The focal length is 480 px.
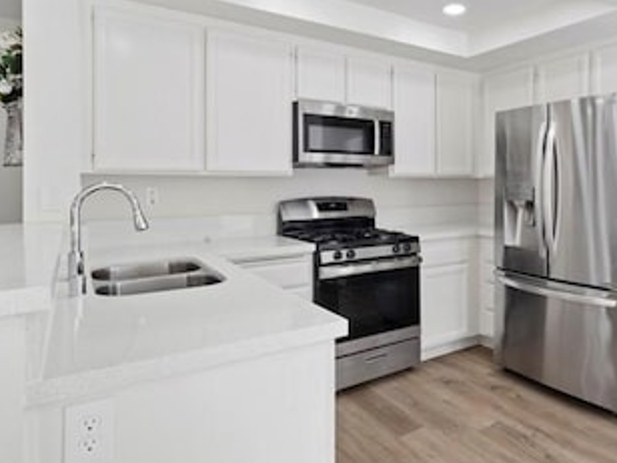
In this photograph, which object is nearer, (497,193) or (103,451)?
(103,451)

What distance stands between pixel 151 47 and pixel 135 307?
6.25ft

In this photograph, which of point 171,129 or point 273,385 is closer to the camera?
point 273,385

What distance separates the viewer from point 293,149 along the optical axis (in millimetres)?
3286

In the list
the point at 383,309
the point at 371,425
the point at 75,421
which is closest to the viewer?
the point at 75,421

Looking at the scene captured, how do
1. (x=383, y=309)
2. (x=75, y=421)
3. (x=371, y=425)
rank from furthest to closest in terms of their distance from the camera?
(x=383, y=309) > (x=371, y=425) > (x=75, y=421)

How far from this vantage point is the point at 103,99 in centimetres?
281

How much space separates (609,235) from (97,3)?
3060 millimetres

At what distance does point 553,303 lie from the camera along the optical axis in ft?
9.14

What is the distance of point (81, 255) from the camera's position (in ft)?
5.78

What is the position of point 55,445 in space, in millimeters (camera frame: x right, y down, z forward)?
(-450, 392, 1086)

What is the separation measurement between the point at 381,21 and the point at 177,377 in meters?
2.76

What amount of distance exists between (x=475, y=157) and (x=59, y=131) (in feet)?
9.83

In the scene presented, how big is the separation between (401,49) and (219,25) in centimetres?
126

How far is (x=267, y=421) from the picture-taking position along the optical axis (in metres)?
1.24

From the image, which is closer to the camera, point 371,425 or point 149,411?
point 149,411

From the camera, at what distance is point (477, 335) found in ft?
12.4

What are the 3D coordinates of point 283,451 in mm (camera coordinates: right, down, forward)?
(-36, 521, 1264)

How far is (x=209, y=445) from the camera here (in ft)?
3.93

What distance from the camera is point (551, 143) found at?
2.69 meters

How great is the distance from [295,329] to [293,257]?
179cm

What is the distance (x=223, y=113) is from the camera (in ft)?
10.1

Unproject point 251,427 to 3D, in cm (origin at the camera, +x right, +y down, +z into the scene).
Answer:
(-11, 45, 123)
